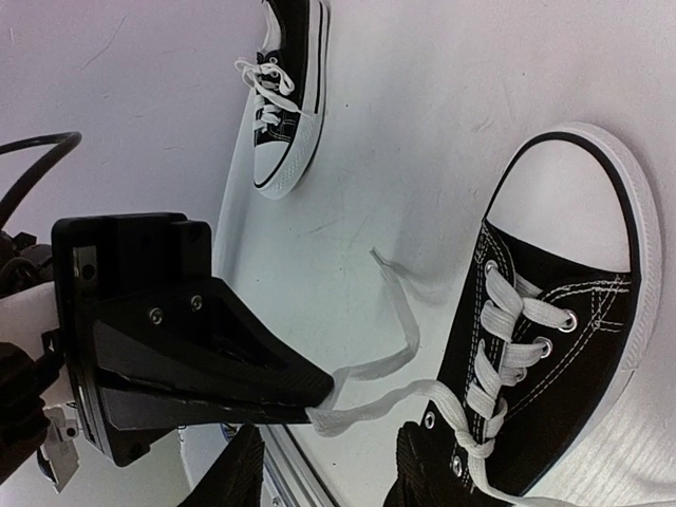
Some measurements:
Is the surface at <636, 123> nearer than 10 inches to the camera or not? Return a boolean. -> true
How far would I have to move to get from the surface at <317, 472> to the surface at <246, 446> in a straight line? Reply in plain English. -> The actual distance between the surface at <317, 472> and the surface at <246, 446> is close to 11.1 inches.
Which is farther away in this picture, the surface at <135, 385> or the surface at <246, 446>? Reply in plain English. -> Of the two, the surface at <135, 385> and the surface at <246, 446>, the farther is the surface at <135, 385>.
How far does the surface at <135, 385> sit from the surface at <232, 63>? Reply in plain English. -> The surface at <135, 385> lies at a distance from the surface at <232, 63> of about 23.9 inches.
